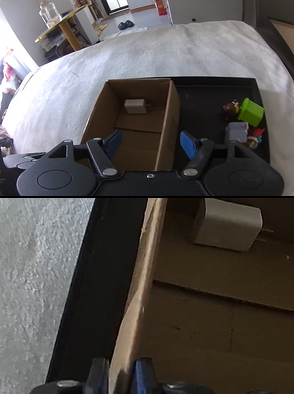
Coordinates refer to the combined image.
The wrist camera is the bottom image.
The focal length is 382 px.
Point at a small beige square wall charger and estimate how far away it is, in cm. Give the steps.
Pixel: (226, 231)
Edge pixels: (194, 219), (260, 232)
Apparent span = sqrt((260 - 194)^2 + (232 - 219)^2) = 67 px
True span ≈ 5.2 cm
Distance from the camera = focal length * true span / apparent span = 382 * 5.2 / 67 = 29.6 cm
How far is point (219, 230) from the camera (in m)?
0.282
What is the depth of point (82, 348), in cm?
25.2
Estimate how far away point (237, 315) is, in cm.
27.5
